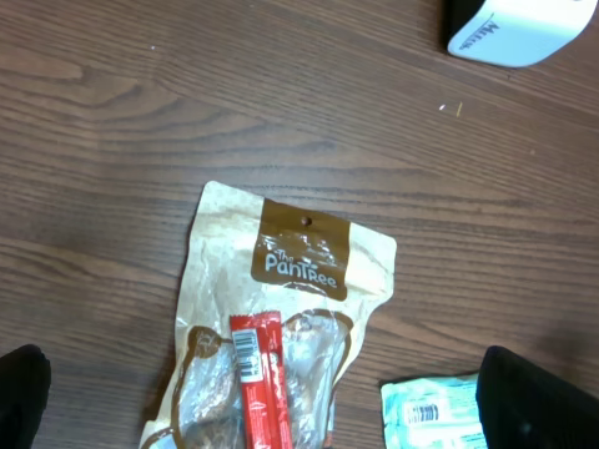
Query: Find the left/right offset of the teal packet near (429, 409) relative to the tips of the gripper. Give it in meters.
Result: 0.133 m right.
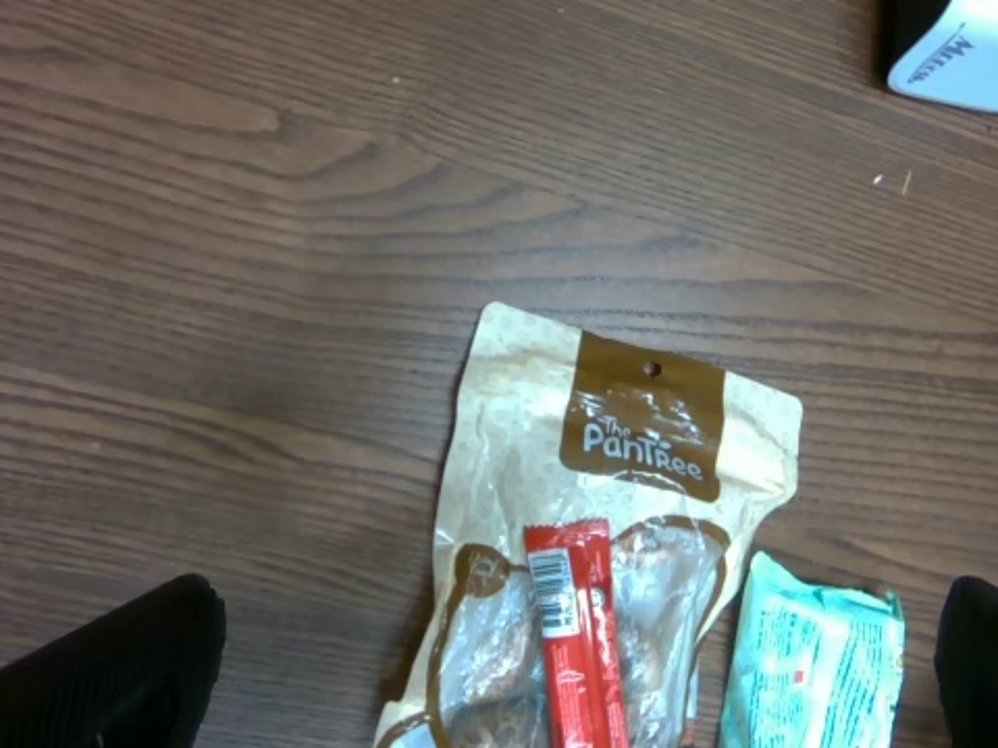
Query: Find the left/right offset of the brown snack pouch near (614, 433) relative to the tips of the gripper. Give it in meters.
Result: 0.017 m right.
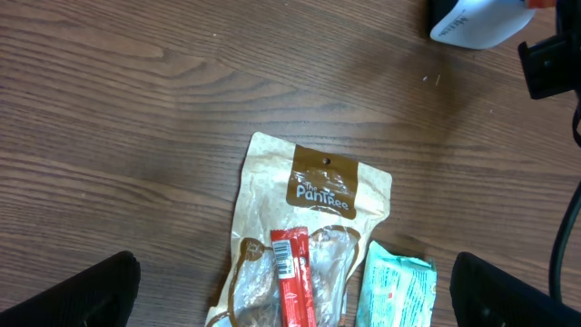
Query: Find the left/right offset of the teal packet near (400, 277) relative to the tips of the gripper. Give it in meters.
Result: 0.032 m right.
